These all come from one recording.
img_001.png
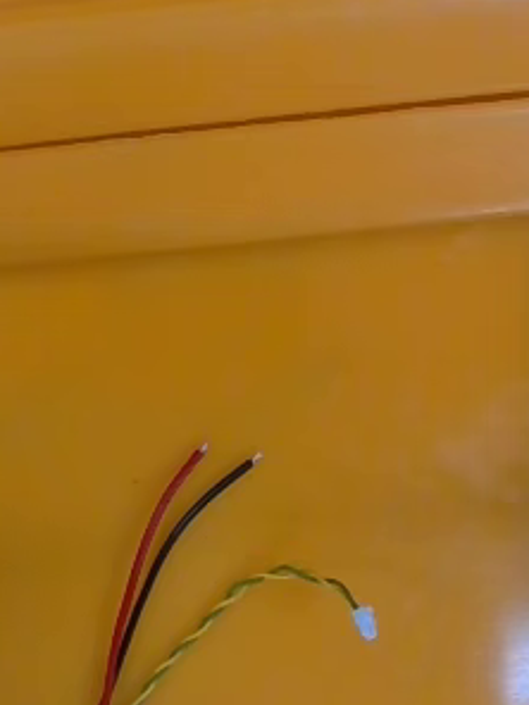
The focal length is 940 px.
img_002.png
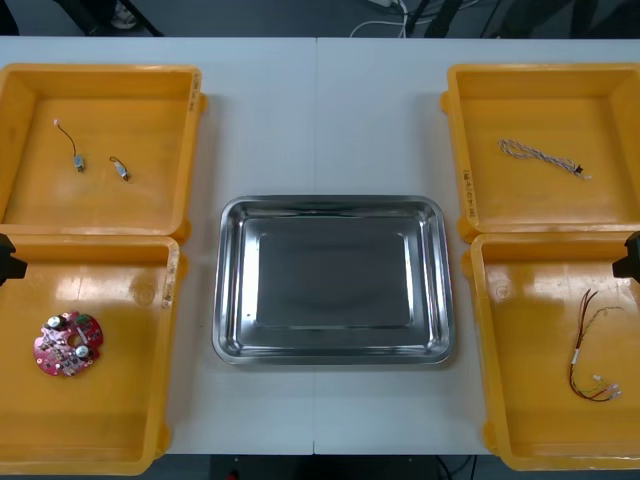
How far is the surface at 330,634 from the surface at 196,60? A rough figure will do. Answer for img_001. 15 cm
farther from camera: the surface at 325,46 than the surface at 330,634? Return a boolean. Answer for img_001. False
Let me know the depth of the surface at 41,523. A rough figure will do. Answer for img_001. 20 cm
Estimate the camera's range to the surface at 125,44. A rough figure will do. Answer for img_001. 11 cm
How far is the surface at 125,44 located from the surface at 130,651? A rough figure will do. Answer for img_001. 15 cm
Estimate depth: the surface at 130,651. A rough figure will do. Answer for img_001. 22 cm
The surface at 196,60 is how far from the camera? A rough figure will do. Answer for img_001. 12 cm
